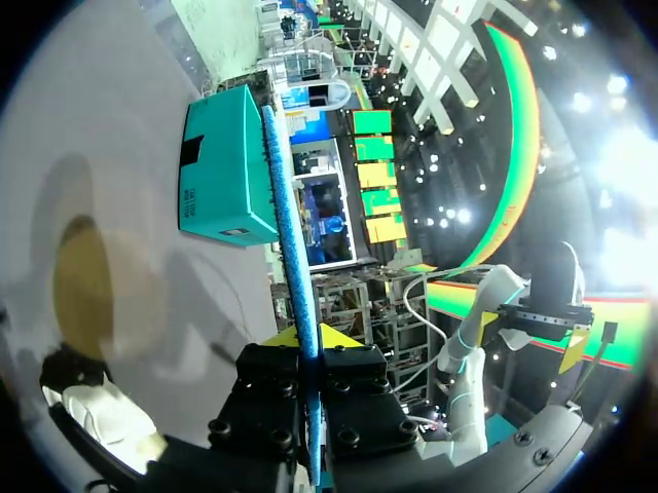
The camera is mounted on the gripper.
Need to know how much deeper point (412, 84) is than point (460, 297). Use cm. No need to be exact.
74 cm.
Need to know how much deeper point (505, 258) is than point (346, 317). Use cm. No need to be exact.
148 cm.
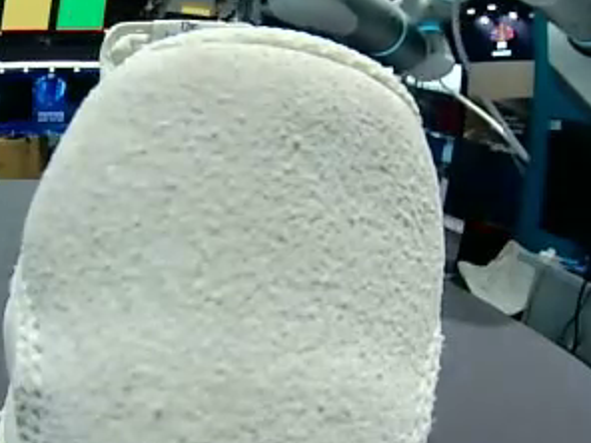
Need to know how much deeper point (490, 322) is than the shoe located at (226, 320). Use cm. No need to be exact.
32 cm.
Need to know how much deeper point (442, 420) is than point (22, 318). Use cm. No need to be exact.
15 cm.
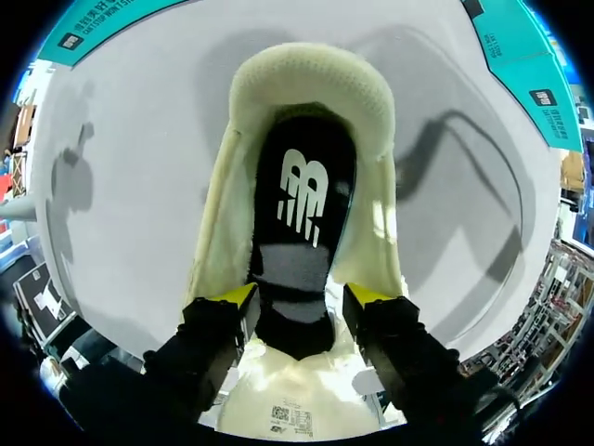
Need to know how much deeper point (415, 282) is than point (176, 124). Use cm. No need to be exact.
5 cm.
